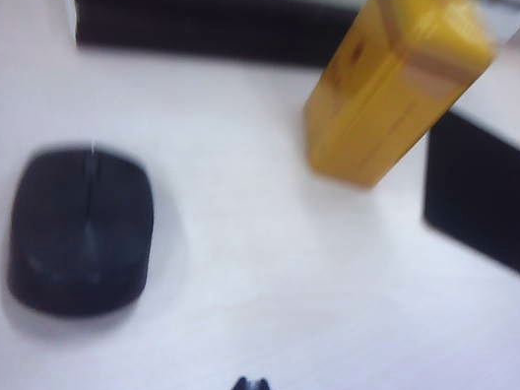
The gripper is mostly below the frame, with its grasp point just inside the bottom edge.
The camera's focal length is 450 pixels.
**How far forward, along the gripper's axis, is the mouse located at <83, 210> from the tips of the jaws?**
11.2 cm

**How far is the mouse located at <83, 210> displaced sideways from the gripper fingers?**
left 8.8 cm

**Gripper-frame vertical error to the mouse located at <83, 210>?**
down 2.1 cm

